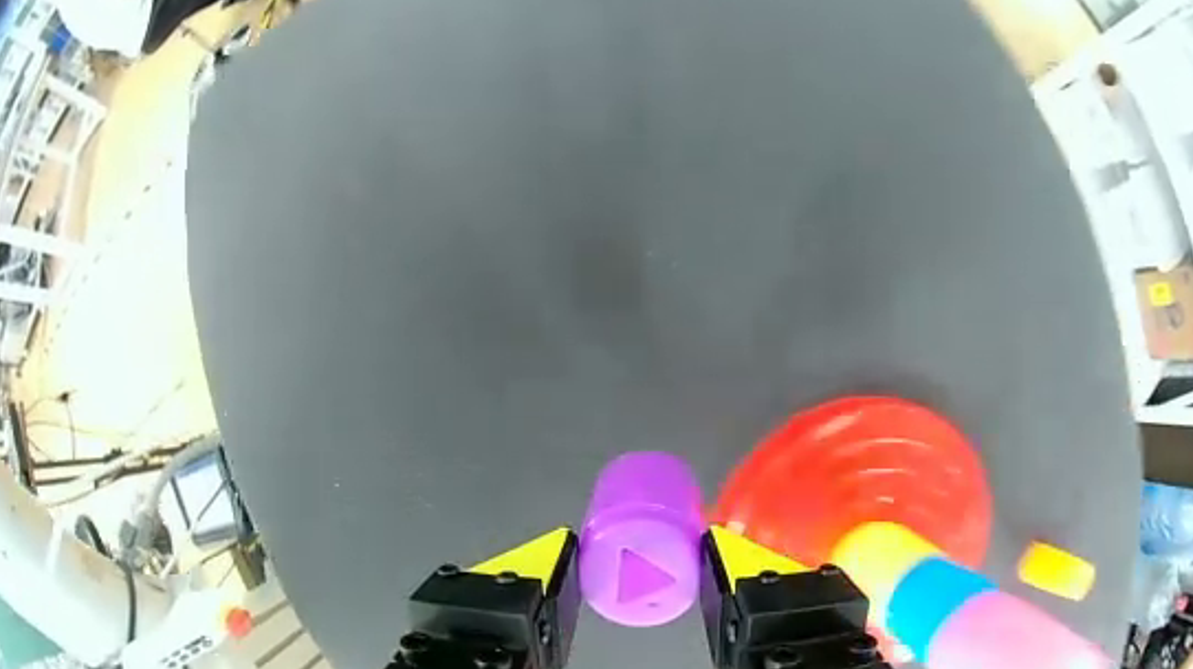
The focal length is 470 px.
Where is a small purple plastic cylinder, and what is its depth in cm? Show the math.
Position in the image: (641, 520)
Edge pixels: (579, 539), (698, 539)
Apparent size = 698 - 579 = 119 px
Physical size ~ 2.8 cm
Depth = focal length * physical size / apparent size = 470 * 2.8 / 119 = 11.1 cm
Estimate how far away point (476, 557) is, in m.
0.216
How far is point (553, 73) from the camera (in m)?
0.217
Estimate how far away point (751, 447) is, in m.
0.225
